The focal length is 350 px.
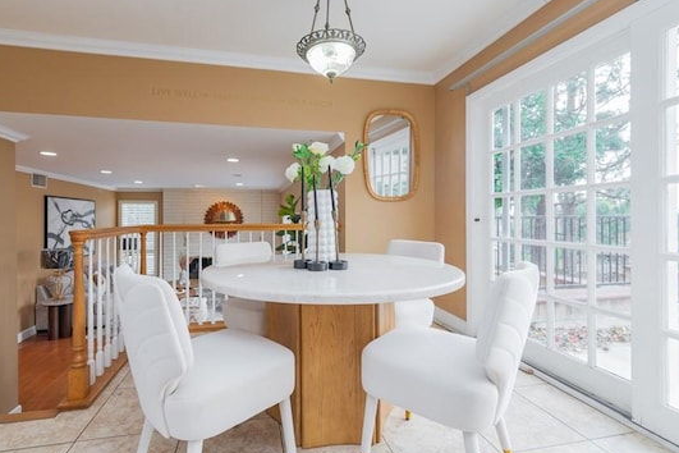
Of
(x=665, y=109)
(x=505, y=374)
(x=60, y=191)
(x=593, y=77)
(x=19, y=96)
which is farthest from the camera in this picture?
(x=60, y=191)

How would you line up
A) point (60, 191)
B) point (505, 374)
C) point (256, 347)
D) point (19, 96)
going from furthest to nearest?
point (60, 191) > point (19, 96) > point (256, 347) > point (505, 374)

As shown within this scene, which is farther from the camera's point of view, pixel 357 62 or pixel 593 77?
pixel 357 62

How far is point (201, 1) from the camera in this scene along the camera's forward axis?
2.10 meters

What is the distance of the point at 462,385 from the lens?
41.8 inches

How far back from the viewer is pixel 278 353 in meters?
1.28

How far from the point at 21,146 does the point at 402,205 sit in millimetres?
4025

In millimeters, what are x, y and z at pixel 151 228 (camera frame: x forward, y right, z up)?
(2613, -1449, -14)

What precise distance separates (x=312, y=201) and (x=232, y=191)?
7749 mm

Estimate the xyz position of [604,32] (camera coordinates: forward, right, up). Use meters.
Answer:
(1.81, 1.33, 0.98)

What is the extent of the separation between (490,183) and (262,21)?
2.05 metres

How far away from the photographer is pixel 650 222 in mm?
1631

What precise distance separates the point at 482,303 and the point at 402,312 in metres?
1.37

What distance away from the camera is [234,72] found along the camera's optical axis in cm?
283

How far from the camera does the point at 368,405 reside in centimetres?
133

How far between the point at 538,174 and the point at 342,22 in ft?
5.47

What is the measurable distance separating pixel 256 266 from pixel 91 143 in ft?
9.60

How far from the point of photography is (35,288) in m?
5.48

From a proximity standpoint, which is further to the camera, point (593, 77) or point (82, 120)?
point (82, 120)

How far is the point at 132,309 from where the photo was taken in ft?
3.18

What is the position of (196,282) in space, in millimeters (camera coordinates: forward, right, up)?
(8039, -3368, -1297)

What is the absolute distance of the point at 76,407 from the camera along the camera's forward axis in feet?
5.71

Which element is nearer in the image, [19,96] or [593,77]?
[593,77]
